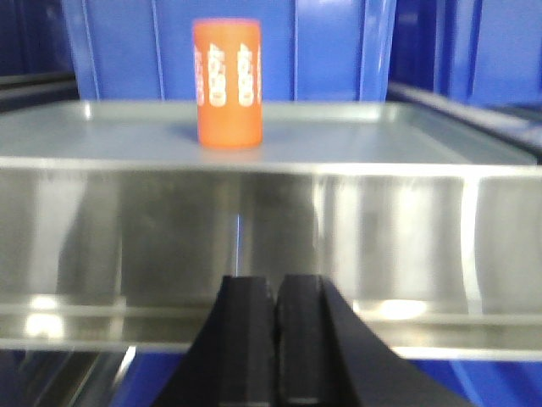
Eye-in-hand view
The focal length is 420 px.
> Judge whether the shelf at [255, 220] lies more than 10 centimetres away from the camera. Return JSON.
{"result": true}
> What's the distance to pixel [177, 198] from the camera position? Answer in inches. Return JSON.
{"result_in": 8.0}
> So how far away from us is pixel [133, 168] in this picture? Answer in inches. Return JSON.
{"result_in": 8.2}
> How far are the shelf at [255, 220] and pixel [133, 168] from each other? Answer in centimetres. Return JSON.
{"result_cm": 6.6}
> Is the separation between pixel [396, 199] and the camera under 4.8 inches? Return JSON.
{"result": false}
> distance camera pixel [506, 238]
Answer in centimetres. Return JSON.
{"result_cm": 19.3}
